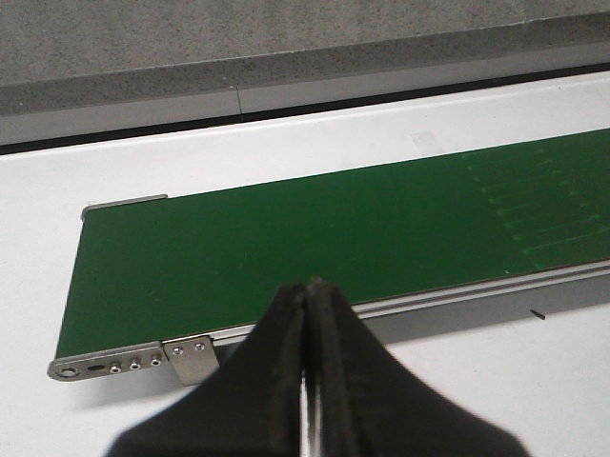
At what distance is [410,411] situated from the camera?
6.7 centimetres

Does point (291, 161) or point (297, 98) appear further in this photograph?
point (297, 98)

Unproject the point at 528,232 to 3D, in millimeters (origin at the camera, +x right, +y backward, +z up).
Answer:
(185, -391, -21)

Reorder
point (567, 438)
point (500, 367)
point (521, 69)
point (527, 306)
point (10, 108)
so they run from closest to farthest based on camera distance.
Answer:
point (567, 438) < point (500, 367) < point (527, 306) < point (10, 108) < point (521, 69)

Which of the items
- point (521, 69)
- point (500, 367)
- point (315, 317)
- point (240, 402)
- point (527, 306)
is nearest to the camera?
point (240, 402)

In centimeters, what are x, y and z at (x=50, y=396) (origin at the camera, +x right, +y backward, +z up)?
(-20.9, -38.6, -15.5)

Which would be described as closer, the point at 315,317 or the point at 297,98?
the point at 315,317

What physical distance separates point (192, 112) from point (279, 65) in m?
0.133

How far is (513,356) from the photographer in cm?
39.0

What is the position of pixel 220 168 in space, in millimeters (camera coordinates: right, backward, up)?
(-104, -573, 48)

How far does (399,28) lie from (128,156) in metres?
0.381

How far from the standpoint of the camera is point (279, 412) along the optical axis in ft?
0.217

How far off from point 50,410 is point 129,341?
10.9 centimetres

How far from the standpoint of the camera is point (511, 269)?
0.367 metres

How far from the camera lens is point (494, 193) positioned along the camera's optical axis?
425mm

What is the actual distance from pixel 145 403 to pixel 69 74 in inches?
15.27

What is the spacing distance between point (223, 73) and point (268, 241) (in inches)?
10.65

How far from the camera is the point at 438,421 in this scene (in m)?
0.064

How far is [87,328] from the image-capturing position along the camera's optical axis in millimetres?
349

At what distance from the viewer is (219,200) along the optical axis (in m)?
0.438

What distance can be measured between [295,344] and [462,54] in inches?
23.65

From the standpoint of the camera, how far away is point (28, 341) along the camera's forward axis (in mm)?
423

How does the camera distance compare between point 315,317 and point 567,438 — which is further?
point 567,438
